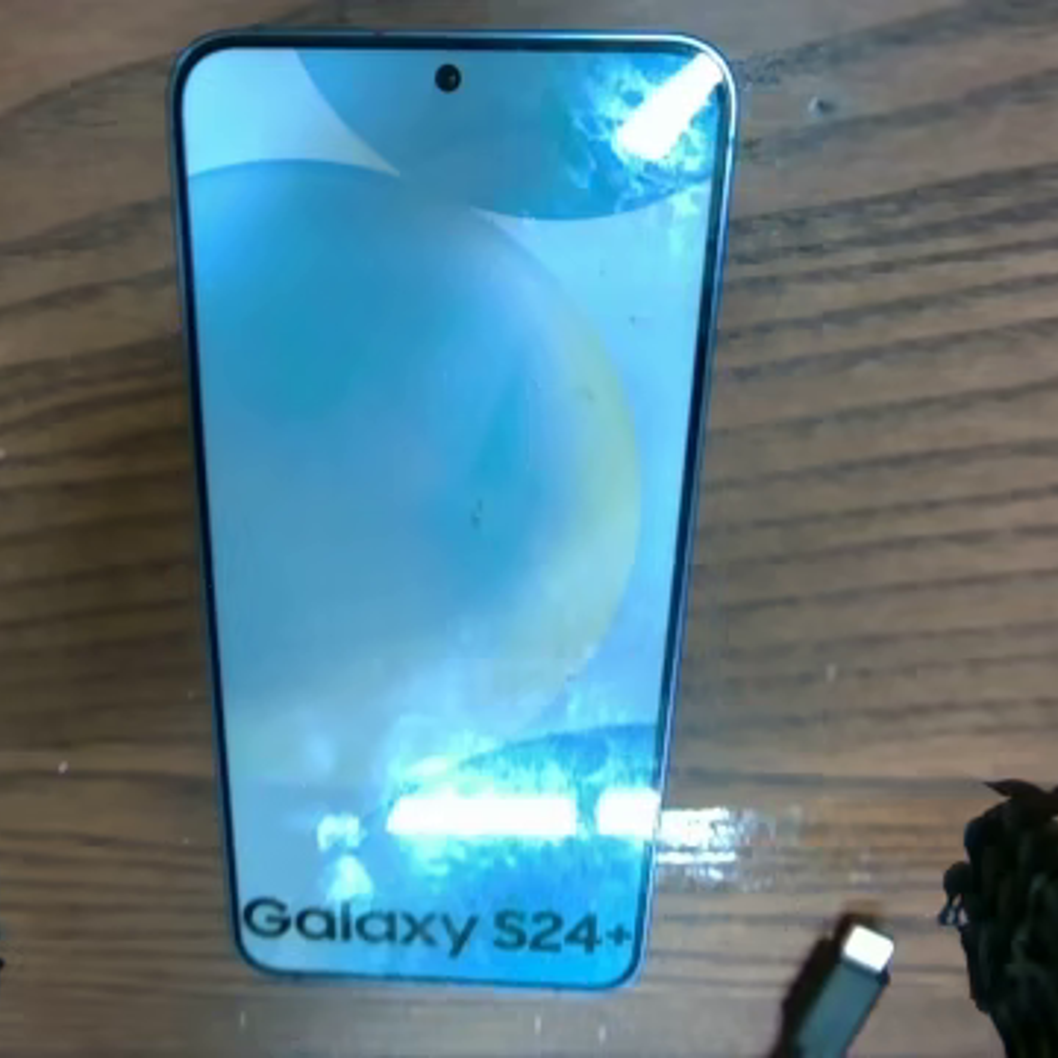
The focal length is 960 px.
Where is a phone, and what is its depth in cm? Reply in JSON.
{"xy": [451, 189], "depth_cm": 12.8}
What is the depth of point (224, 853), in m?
0.169
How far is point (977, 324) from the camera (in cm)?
14.0
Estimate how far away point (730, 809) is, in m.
0.170
